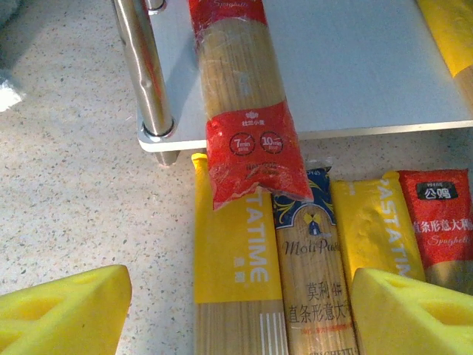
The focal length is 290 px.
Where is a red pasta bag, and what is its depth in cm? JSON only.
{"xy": [253, 151], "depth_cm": 22.9}
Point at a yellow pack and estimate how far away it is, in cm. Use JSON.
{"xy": [372, 214], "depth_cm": 29.6}
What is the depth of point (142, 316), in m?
0.262
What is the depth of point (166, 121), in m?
0.247
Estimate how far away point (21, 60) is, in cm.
35.0
